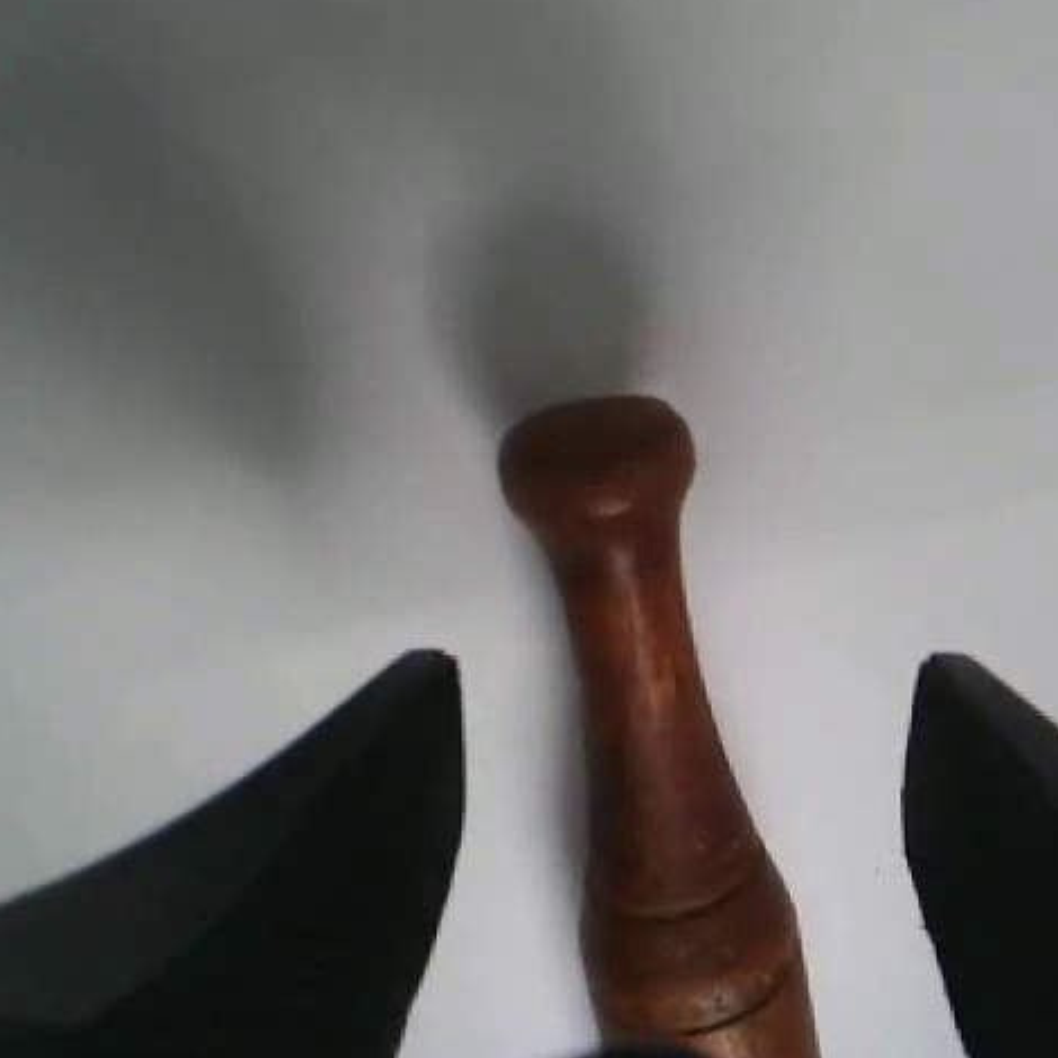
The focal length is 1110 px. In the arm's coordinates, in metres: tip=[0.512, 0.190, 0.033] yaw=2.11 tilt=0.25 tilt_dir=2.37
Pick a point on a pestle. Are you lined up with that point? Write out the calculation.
Pestle: pixel (656, 773)
Going straight down, the gripper lands at: (641, 695)
Error right in the image ≈ 0.001 m
Error up in the image ≈ -0.010 m
Image right, in the arm's axes = (cos(yaw), sin(yaw)) = (cos(2.11), sin(2.11)) = (-0.513, 0.858)
Image up, in the arm's axes = (-sin(yaw), cos(yaw)) = (-0.858, -0.513)
Move = error right * image right + error up * image up = 0.001 * (-0.513, 0.858) + (-0.010) * (-0.858, -0.513) = (0.008, 0.006) m
Goal = tip + move = (0.512, 0.190) + (0.008, 0.006) = (0.520, 0.196) m
Length of the move = sqrt(0.008^2 + 0.006^2) = 0.010 m
Lined up (within 0.02 m)? 0.010 < 0.02, so yes
